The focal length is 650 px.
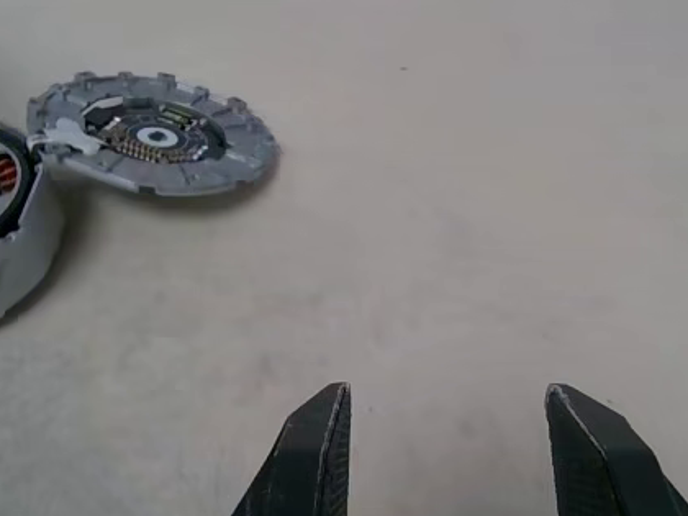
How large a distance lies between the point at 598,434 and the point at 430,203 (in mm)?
167

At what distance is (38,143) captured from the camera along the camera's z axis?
0.204 meters

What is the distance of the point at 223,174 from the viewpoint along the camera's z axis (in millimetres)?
220

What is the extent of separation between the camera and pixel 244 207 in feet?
0.756

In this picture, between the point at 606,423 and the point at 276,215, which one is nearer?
the point at 606,423

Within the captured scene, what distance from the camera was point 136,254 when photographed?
8.27 inches

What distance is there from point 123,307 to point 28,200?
3.9cm

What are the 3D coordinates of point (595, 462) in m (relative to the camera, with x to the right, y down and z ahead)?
(0.030, 0.025, 0.075)

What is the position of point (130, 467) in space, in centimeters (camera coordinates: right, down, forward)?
(-5.2, 5.1, 15.6)

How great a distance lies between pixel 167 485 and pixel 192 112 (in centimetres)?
14.1

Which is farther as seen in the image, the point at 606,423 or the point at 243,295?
the point at 243,295

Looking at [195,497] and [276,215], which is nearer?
[195,497]

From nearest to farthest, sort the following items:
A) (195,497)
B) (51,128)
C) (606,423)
(606,423), (195,497), (51,128)

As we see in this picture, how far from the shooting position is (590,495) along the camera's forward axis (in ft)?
0.250

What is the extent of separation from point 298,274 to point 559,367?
3.36 inches

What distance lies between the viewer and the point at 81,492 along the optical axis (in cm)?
15.1

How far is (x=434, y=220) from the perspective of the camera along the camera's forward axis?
9.18 inches

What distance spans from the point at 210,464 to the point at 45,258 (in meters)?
0.081

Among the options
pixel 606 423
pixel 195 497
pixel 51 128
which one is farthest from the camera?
pixel 51 128

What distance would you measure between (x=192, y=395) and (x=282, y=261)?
2.27 inches

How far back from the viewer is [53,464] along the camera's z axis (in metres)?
0.156

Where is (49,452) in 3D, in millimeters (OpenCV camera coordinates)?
(-72, 48, 158)

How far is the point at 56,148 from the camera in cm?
20.6
